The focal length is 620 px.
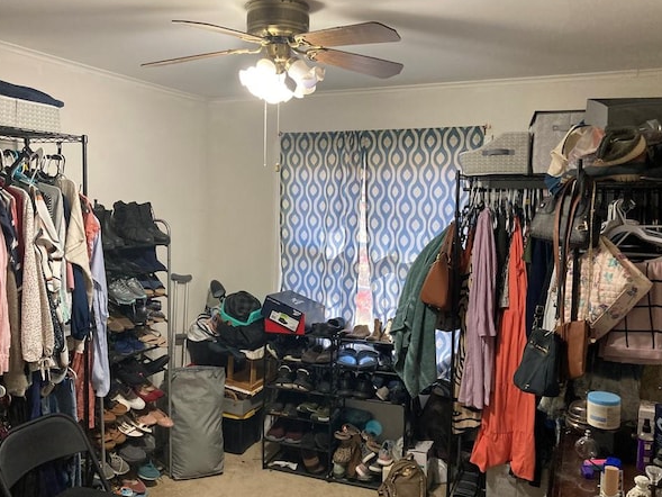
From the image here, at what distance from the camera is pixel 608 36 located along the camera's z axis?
2.70 metres

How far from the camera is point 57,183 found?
2725 mm

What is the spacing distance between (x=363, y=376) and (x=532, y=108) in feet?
6.21

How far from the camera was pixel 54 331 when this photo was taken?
2.52 metres

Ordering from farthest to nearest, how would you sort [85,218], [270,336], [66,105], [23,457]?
[270,336] → [66,105] → [85,218] → [23,457]

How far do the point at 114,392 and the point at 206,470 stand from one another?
78 centimetres

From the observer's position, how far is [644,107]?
2294mm

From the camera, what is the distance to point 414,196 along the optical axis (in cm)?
396

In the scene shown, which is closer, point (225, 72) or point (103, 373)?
point (103, 373)

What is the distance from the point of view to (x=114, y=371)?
11.0ft

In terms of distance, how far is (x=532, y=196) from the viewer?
10.7 ft

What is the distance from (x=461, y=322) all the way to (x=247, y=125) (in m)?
2.16

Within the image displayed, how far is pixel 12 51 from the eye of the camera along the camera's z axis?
2.99 m

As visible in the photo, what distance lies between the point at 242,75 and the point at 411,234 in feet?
6.48

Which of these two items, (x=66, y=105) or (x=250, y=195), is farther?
(x=250, y=195)

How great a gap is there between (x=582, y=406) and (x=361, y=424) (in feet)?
6.29

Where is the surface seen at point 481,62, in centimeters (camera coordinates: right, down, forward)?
(78, -97, 324)

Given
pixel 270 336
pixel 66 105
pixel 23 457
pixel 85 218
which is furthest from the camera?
pixel 270 336

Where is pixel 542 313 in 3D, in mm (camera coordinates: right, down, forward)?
(953, 292, 2798)

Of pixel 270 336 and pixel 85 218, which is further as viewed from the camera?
pixel 270 336

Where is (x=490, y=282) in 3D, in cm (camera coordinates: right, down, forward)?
(78, 17, 303)

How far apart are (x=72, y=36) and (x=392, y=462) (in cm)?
277

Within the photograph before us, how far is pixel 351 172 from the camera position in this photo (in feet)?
13.4
